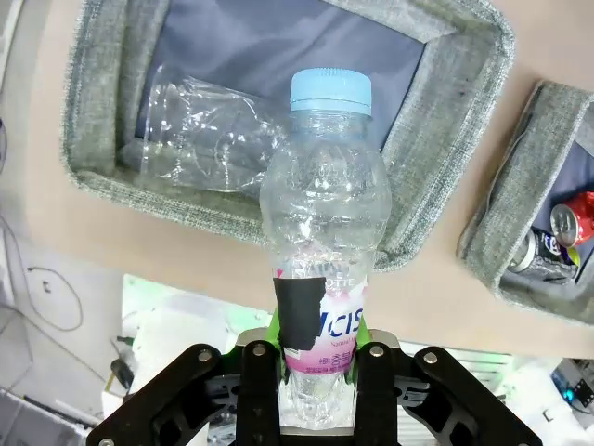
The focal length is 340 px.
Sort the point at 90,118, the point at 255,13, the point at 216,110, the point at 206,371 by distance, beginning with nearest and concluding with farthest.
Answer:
the point at 206,371 < the point at 90,118 < the point at 255,13 < the point at 216,110

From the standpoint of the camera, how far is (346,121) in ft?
0.36

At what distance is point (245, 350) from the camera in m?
0.11

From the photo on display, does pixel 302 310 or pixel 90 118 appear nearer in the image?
pixel 302 310

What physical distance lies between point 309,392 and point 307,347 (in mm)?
26

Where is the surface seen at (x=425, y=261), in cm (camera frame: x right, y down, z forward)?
(13.3, 3.6, 34.3)

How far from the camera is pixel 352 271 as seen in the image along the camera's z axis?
10.9cm

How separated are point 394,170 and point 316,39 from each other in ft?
0.43

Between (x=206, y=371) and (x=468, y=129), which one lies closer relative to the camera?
(x=206, y=371)

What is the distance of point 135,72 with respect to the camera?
0.759 feet

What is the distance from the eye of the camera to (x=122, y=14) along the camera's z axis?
0.594 feet

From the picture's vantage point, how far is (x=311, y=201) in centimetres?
10.5

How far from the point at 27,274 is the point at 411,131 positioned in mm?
1845

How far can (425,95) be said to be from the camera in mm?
260

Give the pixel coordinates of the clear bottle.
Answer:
(324, 232)

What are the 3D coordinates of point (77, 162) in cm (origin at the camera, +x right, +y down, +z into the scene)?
(-16.6, -4.8, 20.9)

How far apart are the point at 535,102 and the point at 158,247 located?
403 millimetres

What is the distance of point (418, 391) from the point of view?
10.0cm
